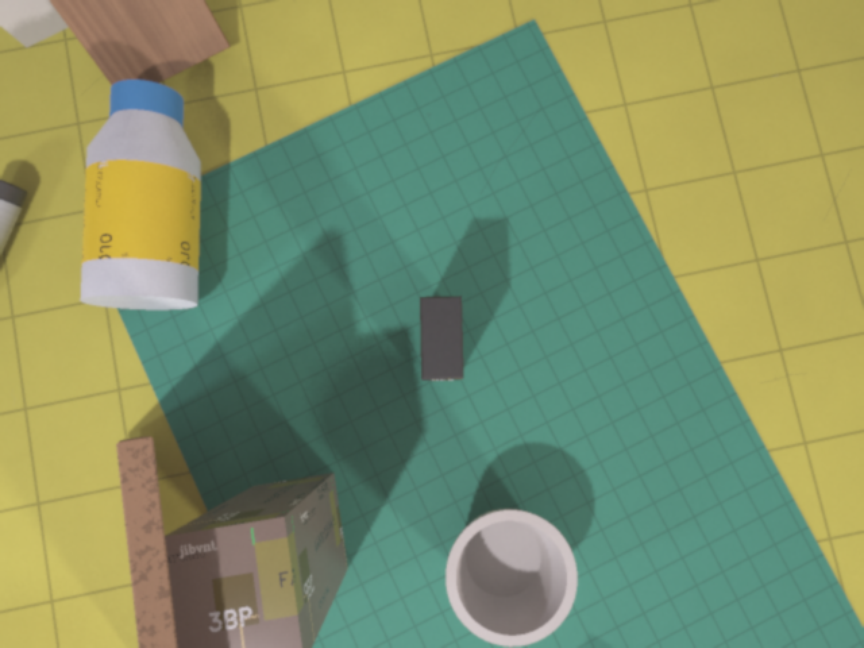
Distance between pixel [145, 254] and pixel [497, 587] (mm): 206 millimeters
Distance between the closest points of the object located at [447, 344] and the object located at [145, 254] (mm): 99 millimeters
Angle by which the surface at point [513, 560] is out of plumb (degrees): 90°
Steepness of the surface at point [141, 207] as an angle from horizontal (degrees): 23°
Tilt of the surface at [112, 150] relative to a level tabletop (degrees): 8°
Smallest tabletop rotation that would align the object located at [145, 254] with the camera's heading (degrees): 1°
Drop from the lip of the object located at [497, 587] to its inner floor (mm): 28 millimeters
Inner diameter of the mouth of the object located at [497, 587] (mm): 44 millimeters
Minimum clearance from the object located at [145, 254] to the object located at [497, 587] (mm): 150 millimeters
